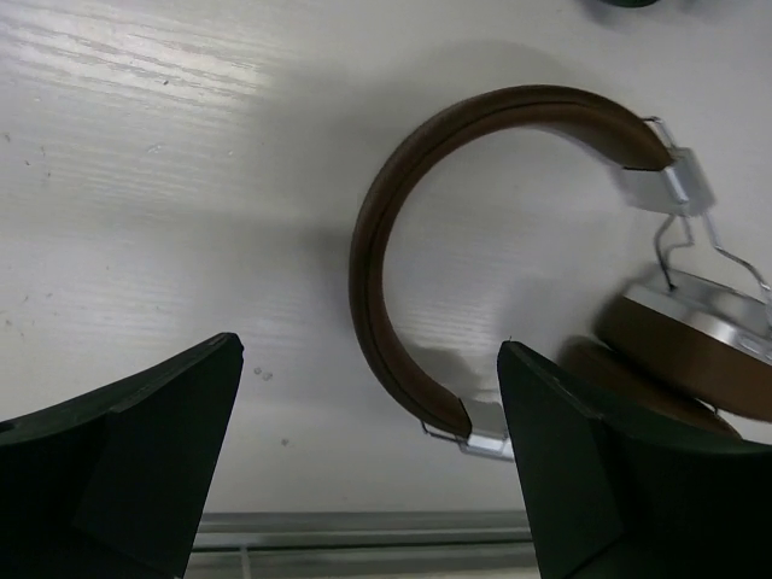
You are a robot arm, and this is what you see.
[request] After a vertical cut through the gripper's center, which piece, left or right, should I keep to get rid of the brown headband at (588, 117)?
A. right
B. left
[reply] B
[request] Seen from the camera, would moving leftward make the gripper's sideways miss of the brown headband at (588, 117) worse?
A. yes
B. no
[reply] A
